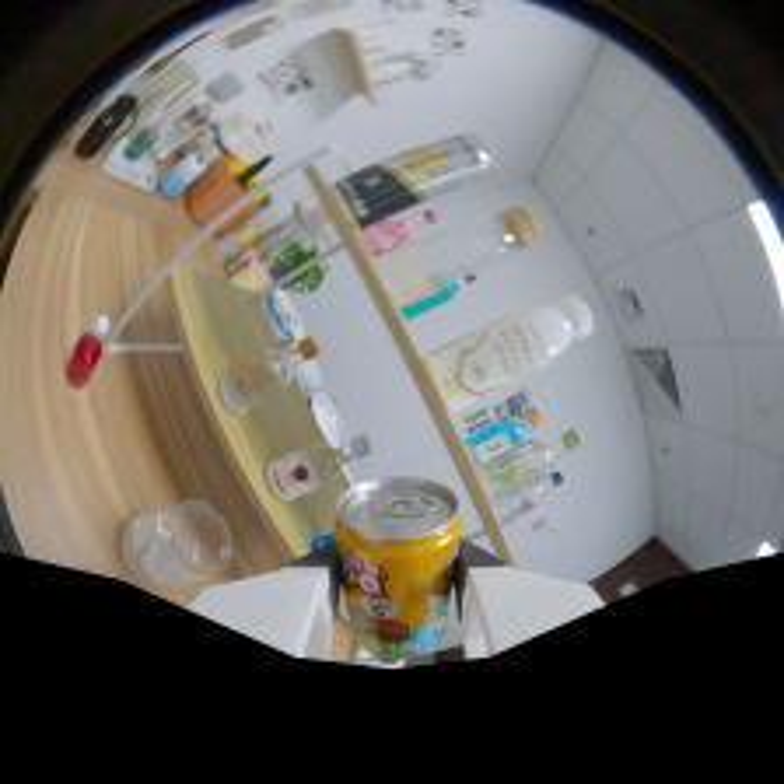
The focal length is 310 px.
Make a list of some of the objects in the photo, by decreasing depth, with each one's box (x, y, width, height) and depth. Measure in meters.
- orange pot: [186, 158, 76, 80]; 0.506 m
- teal tube: [399, 284, 59, 38]; 0.330 m
- clear bottle brown cap: [298, 336, 20, 24]; 0.242 m
- clear glass bottle: [266, 434, 105, 66]; 0.242 m
- clear glass bottle: [217, 336, 101, 80]; 0.235 m
- clear glass bottle: [374, 206, 165, 112]; 0.223 m
- clear plastic cup: [122, 500, 112, 88]; 0.214 m
- clear bottle brown cap: [500, 206, 39, 42]; 0.211 m

